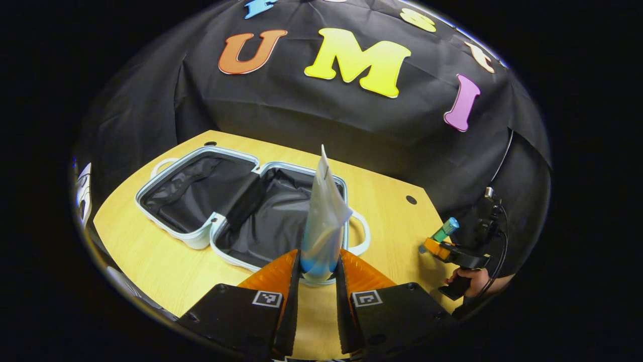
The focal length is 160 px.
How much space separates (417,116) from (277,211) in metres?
0.60

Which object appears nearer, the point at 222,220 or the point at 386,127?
the point at 222,220

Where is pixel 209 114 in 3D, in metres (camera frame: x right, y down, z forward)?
(-0.516, -0.358, 0.544)

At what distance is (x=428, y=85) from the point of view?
1.273 feet

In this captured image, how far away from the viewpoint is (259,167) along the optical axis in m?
0.37

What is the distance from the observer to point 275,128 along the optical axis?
0.58 meters

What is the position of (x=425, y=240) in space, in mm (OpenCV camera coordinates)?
(317, 197, 378)

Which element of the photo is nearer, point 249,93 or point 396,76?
point 396,76

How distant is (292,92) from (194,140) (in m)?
0.48

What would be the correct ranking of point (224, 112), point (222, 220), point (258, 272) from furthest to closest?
point (224, 112), point (222, 220), point (258, 272)

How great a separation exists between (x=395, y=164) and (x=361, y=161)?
14.8cm

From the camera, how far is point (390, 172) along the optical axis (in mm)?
644

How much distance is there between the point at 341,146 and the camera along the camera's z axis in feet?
1.96

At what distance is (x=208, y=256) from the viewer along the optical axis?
0.684 feet

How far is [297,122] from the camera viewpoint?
0.55 m

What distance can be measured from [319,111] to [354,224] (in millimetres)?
441

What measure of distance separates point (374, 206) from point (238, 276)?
1.361 feet

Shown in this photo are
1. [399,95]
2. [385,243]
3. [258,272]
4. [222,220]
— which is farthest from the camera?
[399,95]

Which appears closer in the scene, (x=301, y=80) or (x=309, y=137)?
(x=301, y=80)

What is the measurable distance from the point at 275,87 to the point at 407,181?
0.72 metres

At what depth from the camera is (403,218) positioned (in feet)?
1.46

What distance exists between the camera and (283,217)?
33.2 centimetres

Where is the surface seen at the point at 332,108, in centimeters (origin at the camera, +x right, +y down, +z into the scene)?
(4.1, -29.9, 50.8)
